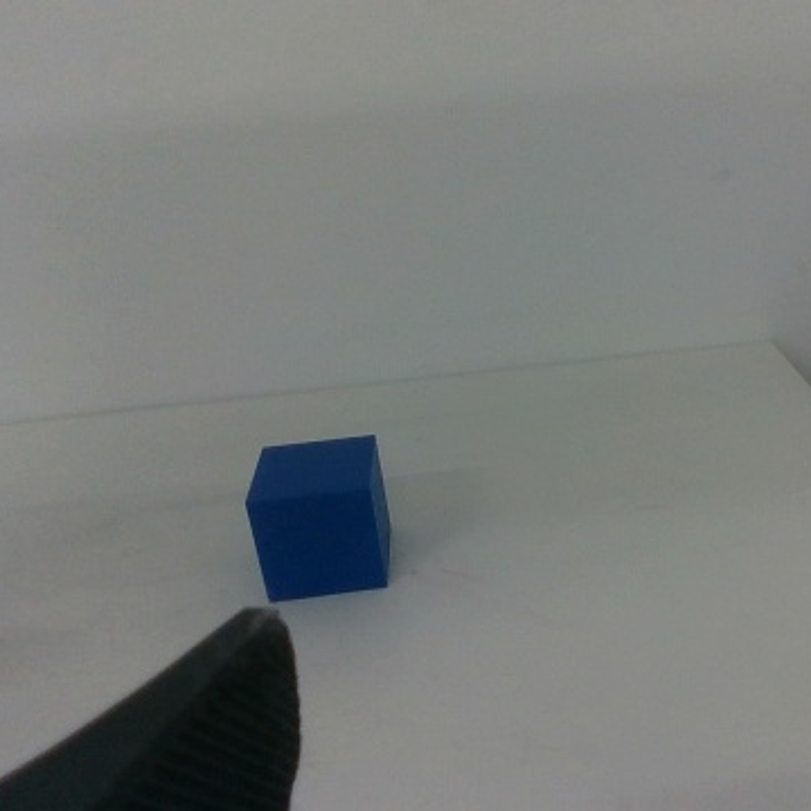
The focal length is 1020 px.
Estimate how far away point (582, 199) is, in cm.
62.8
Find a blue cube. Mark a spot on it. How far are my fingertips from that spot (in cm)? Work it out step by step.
Where the fingertips would meet: at (599, 685), depth ≈ 11.9 cm
Blue cube: at (321, 517), depth ≈ 43.2 cm
Forward = object depth - fingertip depth = 43.2 - 11.9 = 31.3 cm
Right of the fingertips ≈ -9.9 cm
Down from the fingertips ≈ 1.3 cm
Distance = sqrt(forward^2 + right^2 + down^2) = sqrt(31.3^2 + (-9.9)^2 + 1.3^2) = 32.9 cm
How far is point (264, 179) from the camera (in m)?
0.606
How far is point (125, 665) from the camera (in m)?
0.415
